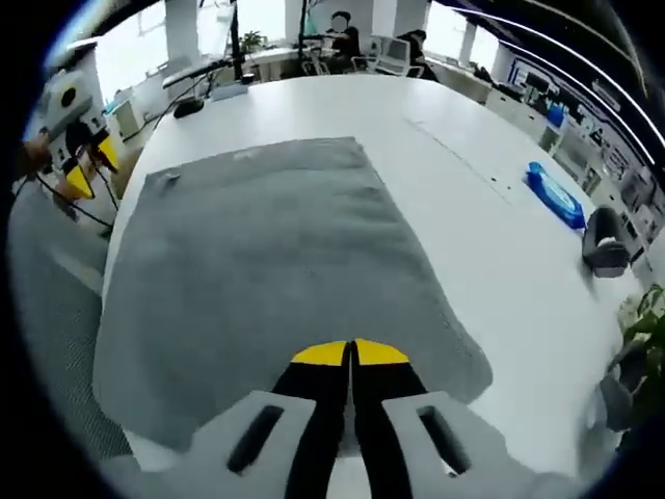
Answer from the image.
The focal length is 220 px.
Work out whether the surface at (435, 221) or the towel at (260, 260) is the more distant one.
surface at (435, 221)

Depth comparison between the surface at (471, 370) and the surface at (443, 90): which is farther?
surface at (443, 90)

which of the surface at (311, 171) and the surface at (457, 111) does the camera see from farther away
surface at (457, 111)

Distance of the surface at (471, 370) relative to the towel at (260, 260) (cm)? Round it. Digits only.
20

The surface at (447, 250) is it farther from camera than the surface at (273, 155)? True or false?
False.

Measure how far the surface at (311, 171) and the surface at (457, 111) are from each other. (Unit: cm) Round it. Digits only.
56

